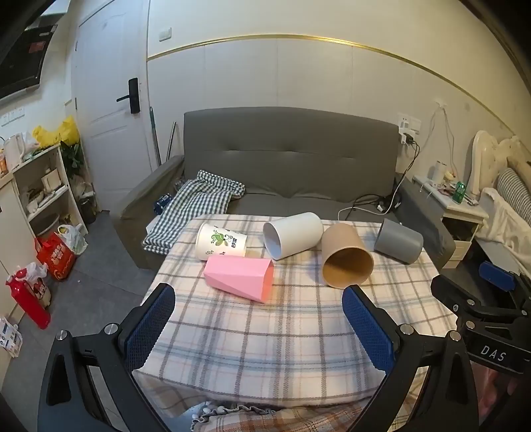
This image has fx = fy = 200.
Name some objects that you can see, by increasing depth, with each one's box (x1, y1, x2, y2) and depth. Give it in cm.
- checkered cloth: [135, 215, 455, 431], 23.4 cm
- pink cup: [203, 255, 273, 303], 27.1 cm
- white paper cup: [195, 223, 247, 261], 33.4 cm
- white paper cup: [263, 212, 324, 260], 33.5 cm
- gray cylindrical container: [374, 219, 423, 264], 33.9 cm
- brown cylindrical container: [321, 223, 374, 288], 35.2 cm
- checkered cloth: [142, 170, 245, 255], 91.1 cm
- gray sofa: [111, 107, 455, 270], 95.8 cm

